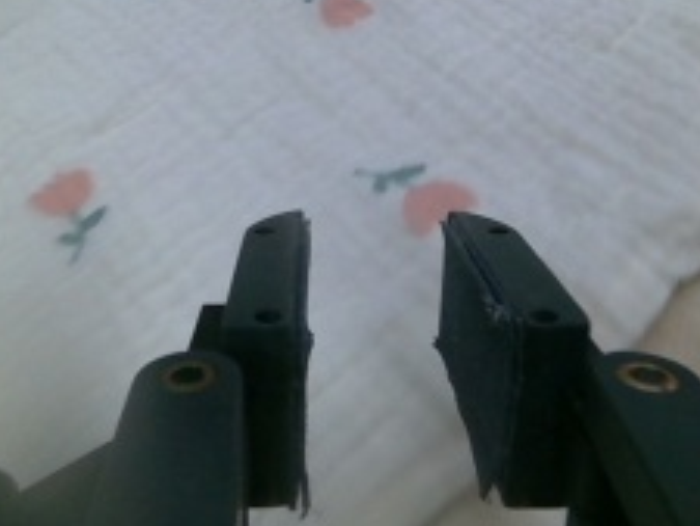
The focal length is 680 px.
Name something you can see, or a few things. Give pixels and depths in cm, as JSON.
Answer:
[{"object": "cloth", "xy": [359, 57], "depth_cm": 18.6}]

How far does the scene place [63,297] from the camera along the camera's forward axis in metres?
0.162

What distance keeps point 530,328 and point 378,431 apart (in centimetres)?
6.9

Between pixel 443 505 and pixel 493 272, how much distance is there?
0.060 meters

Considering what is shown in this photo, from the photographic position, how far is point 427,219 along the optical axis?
0.518 ft

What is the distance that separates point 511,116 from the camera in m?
0.169

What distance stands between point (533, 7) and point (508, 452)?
14.6 cm

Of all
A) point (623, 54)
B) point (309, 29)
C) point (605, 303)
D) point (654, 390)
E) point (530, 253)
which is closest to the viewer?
point (654, 390)

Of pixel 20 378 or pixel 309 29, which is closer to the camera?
pixel 20 378

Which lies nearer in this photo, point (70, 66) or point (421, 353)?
point (421, 353)

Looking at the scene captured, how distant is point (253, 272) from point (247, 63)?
0.411 ft

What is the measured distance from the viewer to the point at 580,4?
0.185 meters

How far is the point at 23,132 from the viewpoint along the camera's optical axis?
0.192 metres

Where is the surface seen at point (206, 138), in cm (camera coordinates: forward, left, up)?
(18.0, 3.9, 3.4)

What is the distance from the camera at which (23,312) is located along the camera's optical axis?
161 mm

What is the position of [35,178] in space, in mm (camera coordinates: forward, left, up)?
(182, 87, 23)

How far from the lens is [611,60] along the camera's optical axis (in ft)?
0.569

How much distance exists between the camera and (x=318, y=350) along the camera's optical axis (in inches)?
5.74
